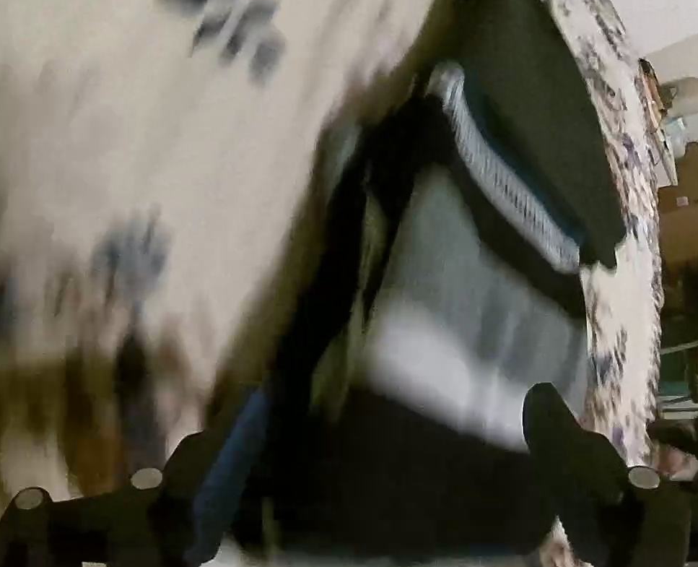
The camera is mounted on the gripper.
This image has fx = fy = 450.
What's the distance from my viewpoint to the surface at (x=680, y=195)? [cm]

Approx. 138cm

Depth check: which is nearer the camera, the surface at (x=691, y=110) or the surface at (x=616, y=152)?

The surface at (x=616, y=152)

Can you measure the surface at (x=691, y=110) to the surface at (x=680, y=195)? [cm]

Approx. 35cm

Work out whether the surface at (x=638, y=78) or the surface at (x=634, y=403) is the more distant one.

The surface at (x=638, y=78)

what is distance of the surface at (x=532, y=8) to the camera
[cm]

Approx. 35cm

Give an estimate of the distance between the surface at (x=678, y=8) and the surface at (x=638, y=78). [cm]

Approx. 42cm

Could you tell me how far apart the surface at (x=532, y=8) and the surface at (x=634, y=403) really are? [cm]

Approx. 52cm

